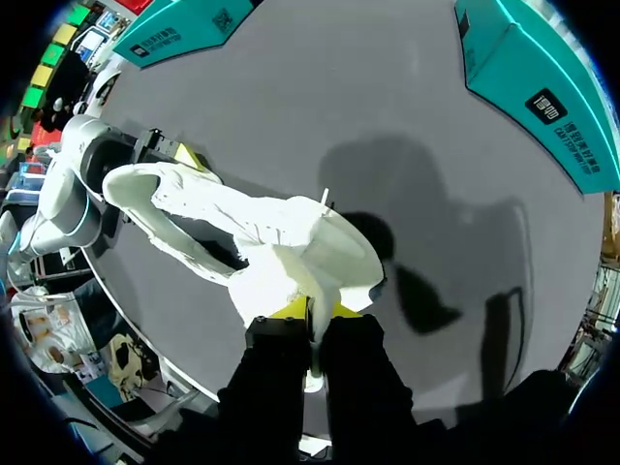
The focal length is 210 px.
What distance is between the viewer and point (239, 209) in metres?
0.200

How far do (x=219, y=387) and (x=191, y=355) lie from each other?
0.077 m

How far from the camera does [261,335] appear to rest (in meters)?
0.077

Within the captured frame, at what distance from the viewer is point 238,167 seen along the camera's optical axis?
0.754ft

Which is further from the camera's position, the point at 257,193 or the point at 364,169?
the point at 257,193

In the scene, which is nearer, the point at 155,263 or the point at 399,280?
the point at 399,280

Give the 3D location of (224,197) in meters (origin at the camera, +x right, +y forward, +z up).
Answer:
(-0.092, 0.200, 0.028)

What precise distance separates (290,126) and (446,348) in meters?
0.335

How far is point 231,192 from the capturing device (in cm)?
20.2

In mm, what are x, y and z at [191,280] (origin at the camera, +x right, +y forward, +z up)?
(-172, 248, -81)

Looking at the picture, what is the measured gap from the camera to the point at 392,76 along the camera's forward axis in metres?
0.193

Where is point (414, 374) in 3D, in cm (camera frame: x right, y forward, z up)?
(13.4, 19.1, -19.9)

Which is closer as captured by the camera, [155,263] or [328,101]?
[328,101]

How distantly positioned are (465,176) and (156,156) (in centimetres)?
38.6

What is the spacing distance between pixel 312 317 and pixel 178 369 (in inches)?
16.37

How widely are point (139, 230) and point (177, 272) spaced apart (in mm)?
129

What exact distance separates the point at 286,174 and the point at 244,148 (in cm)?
6.6

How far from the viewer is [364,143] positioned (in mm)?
203

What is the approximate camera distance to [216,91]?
0.238 metres

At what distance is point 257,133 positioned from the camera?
8.87 inches

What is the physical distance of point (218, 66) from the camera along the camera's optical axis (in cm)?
23.9
